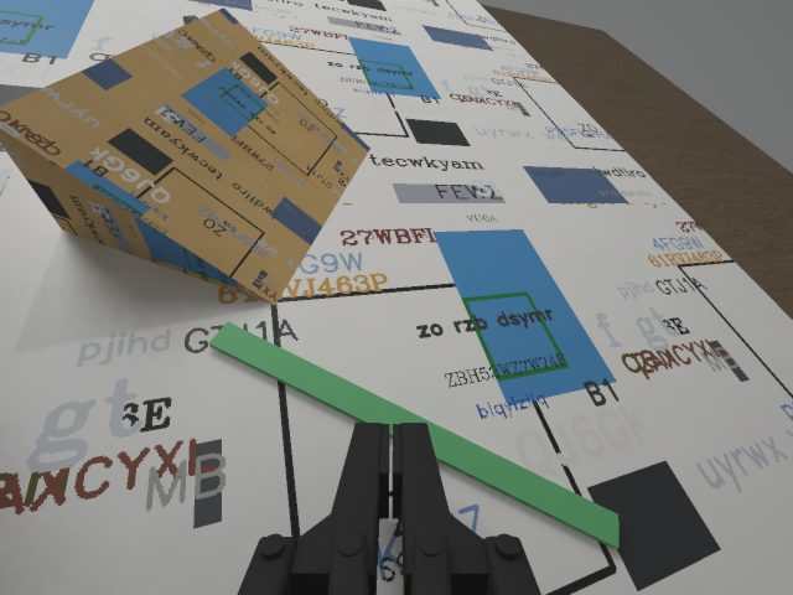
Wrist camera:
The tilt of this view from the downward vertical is 38°.
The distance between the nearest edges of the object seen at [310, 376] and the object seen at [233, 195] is 1.6 centimeters.
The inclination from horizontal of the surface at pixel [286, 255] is 28°.
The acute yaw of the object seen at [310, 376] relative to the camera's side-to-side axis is 22°.
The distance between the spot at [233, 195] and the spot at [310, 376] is 9.2 centimeters.
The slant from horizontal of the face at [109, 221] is 90°.
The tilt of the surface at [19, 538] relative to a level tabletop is 0°.
